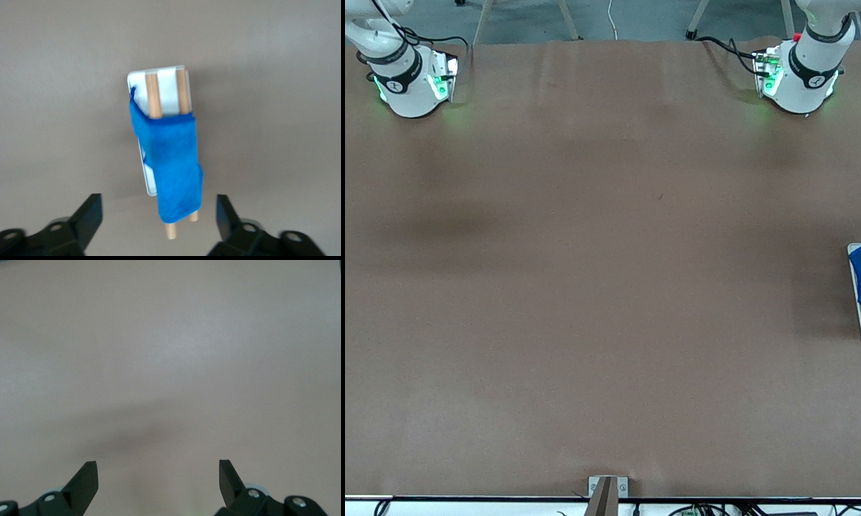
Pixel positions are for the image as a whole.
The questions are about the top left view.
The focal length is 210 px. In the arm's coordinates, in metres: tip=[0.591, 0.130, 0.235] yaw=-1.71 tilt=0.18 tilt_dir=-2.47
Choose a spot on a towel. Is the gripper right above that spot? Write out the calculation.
Towel: at (170, 160)
Going straight down, the gripper lands at: (153, 159)
Gap right in the image ≈ 0.024 m
Gap up in the image ≈ -0.003 m
Image right, in the arm's axes = (cos(yaw), sin(yaw)) = (cos(-1.71), sin(-1.71)) = (-0.139, -0.990)
Image up, in the arm's axes = (-sin(yaw), cos(yaw)) = (0.990, -0.139)
Move = gap right × image right + gap up × image up = 0.024 × (-0.139, -0.990) + (-0.003) × (0.990, -0.139) = (-0.006, -0.023) m
New position = tip + move = (0.591, 0.130) + (-0.006, -0.023) = (0.585, 0.107) m
Length of the move = √((-0.006)² + (-0.023)²) = 0.024 m
Lined up (within 0.02 m)? 0.024 ≥ 0.02, so no
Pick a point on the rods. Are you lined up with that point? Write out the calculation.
Rods: at (153, 98)
Going straight down, the gripper lands at: (153, 159)
Gap right in the image ≈ 0.004 m
Gap up in the image ≈ 0.081 m
Image right, in the arm's axes = (cos(yaw), sin(yaw)) = (cos(-1.71), sin(-1.71)) = (-0.139, -0.990)
Image up, in the arm's axes = (-sin(yaw), cos(yaw)) = (0.990, -0.139)
Move = gap right × image right + gap up × image up = 0.004 × (-0.139, -0.990) + 0.081 × (0.990, -0.139) = (0.080, -0.015) m
New position = tip + move = (0.591, 0.130) + (0.080, -0.015) = (0.671, 0.115) m
Length of the move = √(0.080² + (-0.015)²) = 0.081 m
Lined up (within 0.02 m)? 0.081 ≥ 0.02, so no
